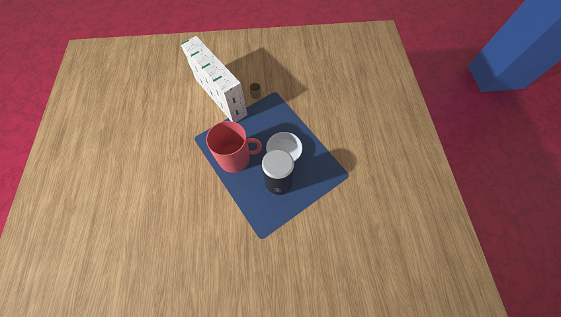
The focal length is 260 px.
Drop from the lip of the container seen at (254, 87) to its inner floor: 31 millimetres
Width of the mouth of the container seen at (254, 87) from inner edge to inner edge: 30 millimetres
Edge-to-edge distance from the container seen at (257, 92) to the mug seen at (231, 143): 150 millimetres
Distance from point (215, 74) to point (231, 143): 173 millimetres
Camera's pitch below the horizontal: 65°
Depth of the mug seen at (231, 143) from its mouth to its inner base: 104 millimetres
